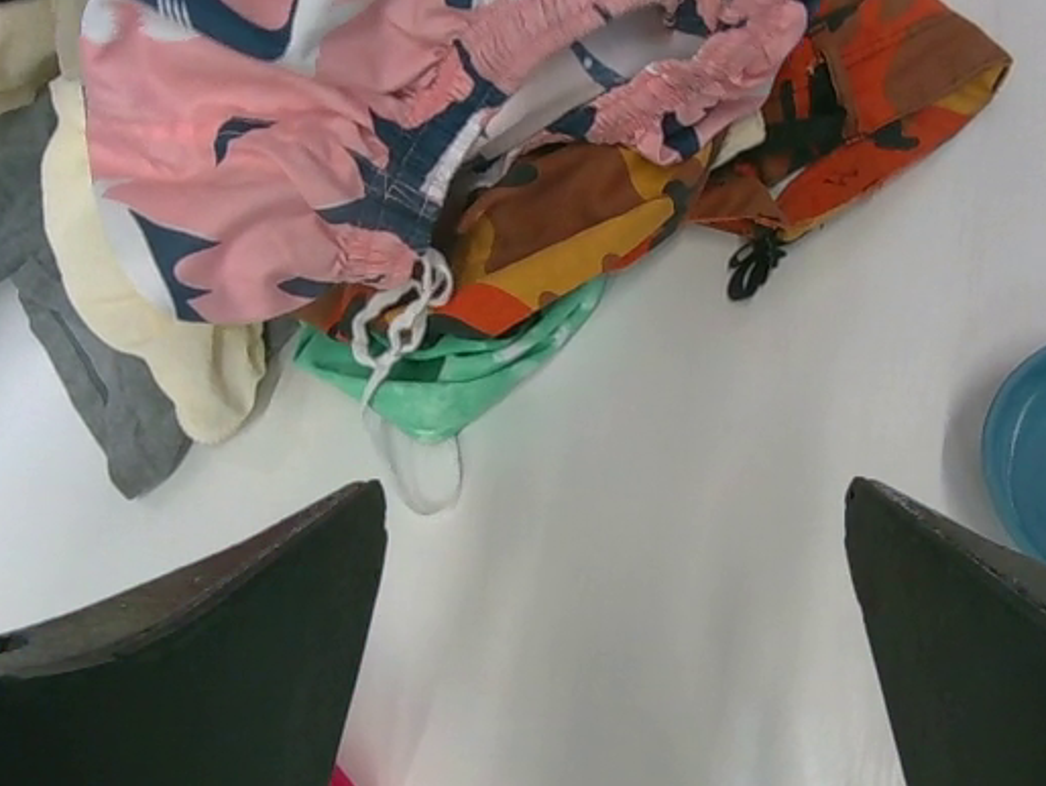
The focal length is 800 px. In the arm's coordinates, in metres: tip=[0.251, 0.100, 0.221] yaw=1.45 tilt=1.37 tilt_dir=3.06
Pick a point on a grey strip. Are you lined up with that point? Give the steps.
Grey strip: pixel (78, 361)
Going straight down, the gripper lands at: (710, 673)
Error right in the picture ≈ -0.353 m
Error up in the picture ≈ 0.181 m
Picture right, in the arm's axes = (cos(yaw), sin(yaw)) = (cos(1.45), sin(1.45)) = (0.121, 0.993)
Picture up, in the arm's axes = (-sin(yaw), cos(yaw)) = (-0.993, 0.121)
Move = error right · picture right + error up · picture up = -0.353 · (0.121, 0.993) + 0.181 · (-0.993, 0.121) = (-0.222, -0.329) m
Target = tip + move = (0.251, 0.100) + (-0.222, -0.329) = (0.029, -0.229) m
Distance to move = √((-0.222)² + (-0.329)²) = 0.397 m
Lined up (within 0.02 m)? 0.397 ≥ 0.02, so no
